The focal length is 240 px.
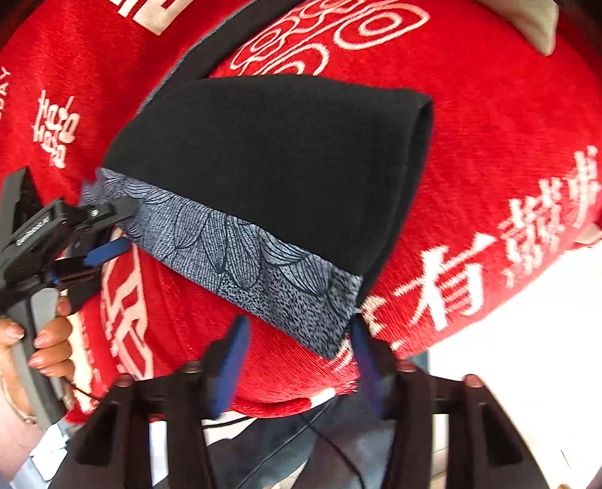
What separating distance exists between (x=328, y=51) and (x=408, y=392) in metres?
0.219

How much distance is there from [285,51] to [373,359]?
24.0 centimetres

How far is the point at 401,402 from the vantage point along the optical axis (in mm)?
62

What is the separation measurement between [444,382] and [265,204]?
12.5 centimetres

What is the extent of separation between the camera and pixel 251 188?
0.461 ft

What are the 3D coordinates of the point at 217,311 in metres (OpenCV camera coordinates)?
(-0.064, 0.051, 0.175)

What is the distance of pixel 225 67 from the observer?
21.6 cm

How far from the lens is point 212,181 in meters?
0.152

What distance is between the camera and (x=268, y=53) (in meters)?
0.182

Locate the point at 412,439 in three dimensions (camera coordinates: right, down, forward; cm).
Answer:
(2.8, 4.8, 4.1)

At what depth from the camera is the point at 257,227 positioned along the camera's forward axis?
141 mm

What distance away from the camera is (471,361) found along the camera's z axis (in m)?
0.514

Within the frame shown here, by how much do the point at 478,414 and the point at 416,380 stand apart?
26 mm

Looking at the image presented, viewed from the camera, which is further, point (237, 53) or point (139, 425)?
point (237, 53)

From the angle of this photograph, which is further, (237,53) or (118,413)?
(237,53)

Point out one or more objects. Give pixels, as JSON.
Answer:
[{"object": "pants", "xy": [272, 166]}]

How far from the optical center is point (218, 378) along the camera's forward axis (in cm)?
7.1
